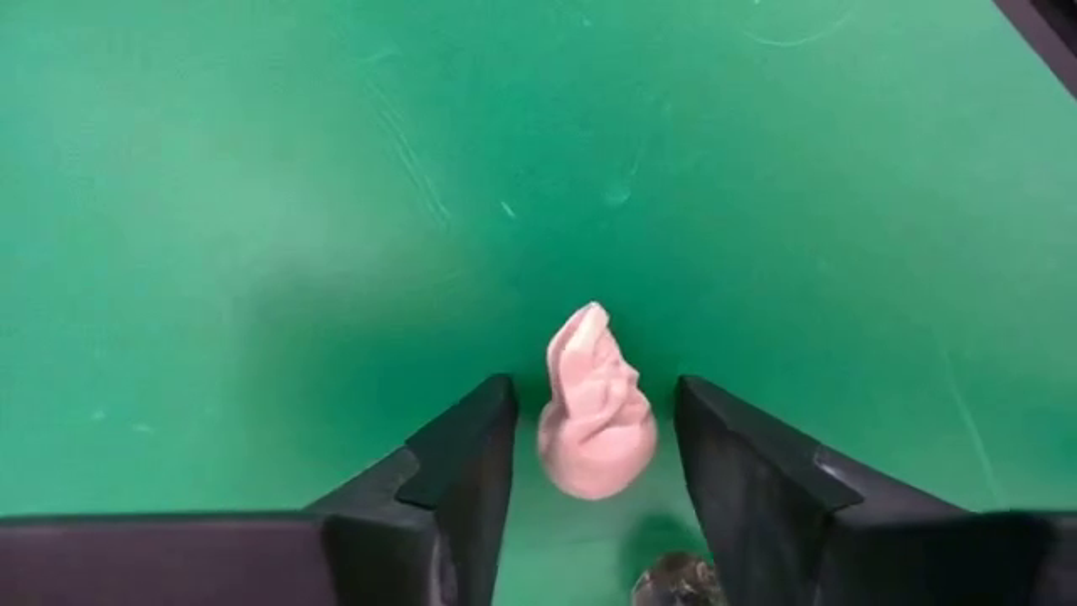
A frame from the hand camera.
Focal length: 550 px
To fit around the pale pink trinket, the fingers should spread 0.019 m.
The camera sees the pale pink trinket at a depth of 0.096 m.
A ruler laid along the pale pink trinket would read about 0.031 m.
